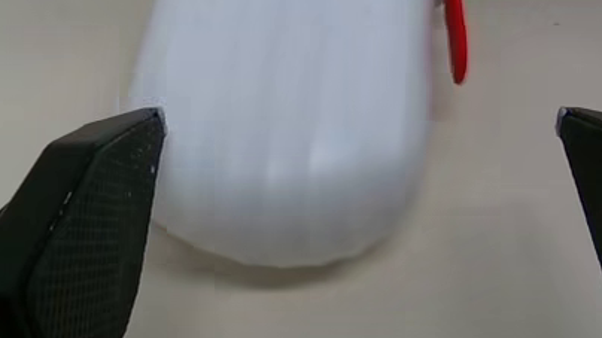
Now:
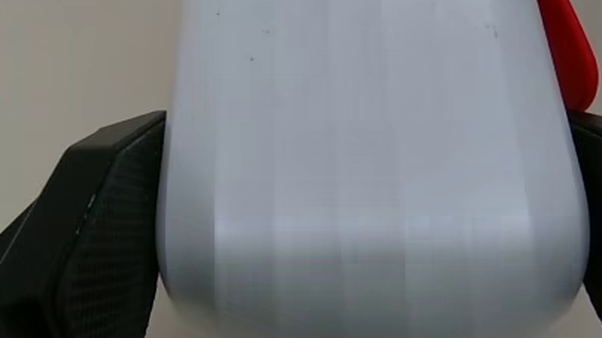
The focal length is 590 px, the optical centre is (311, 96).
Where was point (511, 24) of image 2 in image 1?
moved
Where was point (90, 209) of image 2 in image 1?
on the gripper
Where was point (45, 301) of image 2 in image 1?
on the gripper
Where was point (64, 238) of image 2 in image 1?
on the gripper
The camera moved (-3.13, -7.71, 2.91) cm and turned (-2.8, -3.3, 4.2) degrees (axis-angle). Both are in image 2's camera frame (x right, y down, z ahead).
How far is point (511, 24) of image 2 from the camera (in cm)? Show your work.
Same point in image 1: it moved, so can't triangulate
Depth by eye ≈ 9.1 cm
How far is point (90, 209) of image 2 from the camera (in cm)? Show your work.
Same point in image 1: it moves with the camera, so can't triangulate
Depth by eye ≈ 6.7 cm
